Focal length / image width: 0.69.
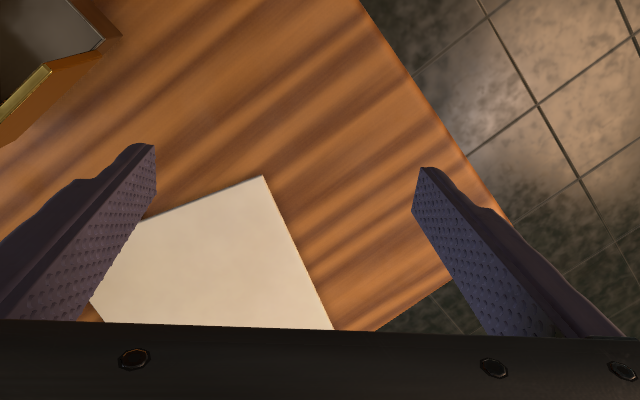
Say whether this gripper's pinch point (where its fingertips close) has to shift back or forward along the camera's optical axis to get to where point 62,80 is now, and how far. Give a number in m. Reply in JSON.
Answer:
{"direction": "forward", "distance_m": 0.108}

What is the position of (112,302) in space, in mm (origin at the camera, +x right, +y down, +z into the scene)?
(-235, 116, 503)

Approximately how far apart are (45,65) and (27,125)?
4.38 inches

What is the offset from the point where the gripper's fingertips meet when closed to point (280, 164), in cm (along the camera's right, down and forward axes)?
(-2.7, -2.7, 25.2)

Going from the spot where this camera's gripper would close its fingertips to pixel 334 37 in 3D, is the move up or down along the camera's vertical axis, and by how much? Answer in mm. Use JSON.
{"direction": "up", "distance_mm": 142}

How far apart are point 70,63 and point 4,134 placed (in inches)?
3.05

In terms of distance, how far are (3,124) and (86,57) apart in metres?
0.075

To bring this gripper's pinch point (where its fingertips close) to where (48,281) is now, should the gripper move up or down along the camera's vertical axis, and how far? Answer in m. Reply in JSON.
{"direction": "down", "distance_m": 0.029}

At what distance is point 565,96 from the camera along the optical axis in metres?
1.274

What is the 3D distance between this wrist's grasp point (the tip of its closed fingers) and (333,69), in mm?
248

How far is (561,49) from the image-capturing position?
1218 millimetres

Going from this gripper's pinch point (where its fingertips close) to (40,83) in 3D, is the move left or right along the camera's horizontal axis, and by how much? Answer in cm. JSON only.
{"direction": "left", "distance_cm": 16.1}

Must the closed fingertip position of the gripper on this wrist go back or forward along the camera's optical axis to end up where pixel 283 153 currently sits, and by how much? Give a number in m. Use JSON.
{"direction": "forward", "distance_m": 0.248}

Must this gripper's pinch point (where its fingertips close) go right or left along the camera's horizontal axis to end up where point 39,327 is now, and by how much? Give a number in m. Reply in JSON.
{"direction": "left", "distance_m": 0.031}

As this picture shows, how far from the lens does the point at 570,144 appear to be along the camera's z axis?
1338 millimetres

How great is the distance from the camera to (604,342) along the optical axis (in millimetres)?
85

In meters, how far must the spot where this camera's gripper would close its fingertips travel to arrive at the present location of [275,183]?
0.263

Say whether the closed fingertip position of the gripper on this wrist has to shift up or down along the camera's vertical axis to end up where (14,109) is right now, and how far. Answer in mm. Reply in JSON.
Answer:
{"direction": "up", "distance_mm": 48}

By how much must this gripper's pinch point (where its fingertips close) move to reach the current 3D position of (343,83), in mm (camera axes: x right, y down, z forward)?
(37, -104, 224)

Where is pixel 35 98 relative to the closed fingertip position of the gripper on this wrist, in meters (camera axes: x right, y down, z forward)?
(-0.178, -0.059, 0.092)
